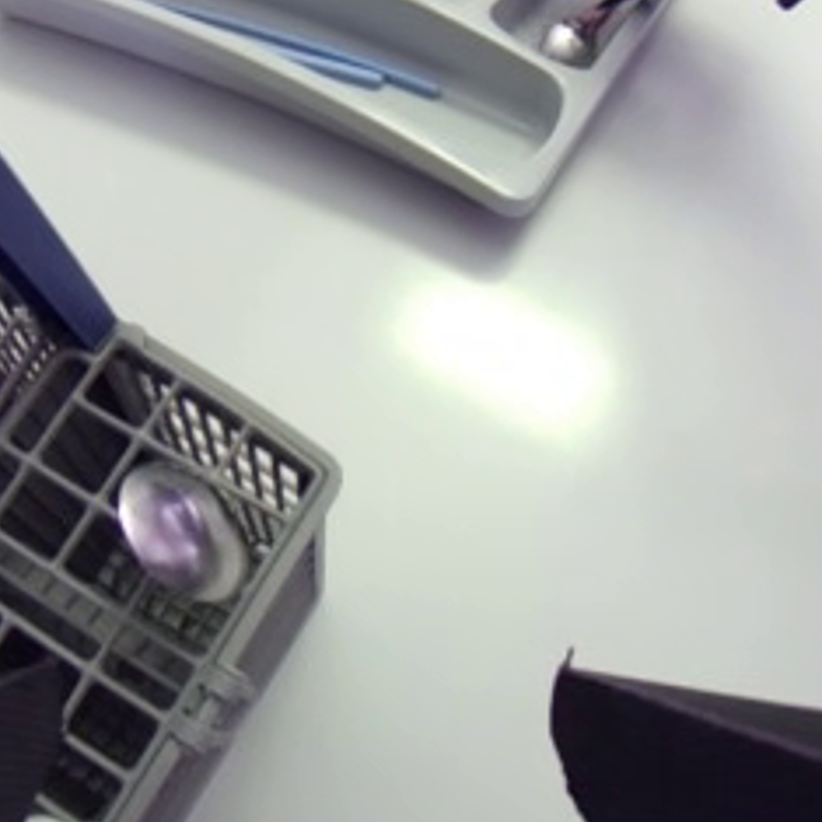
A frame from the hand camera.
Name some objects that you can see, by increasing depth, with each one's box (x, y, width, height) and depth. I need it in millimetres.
metal spoon: [119, 465, 129, 137], 149 mm
metal spoon: [539, 7, 87, 59], 357 mm

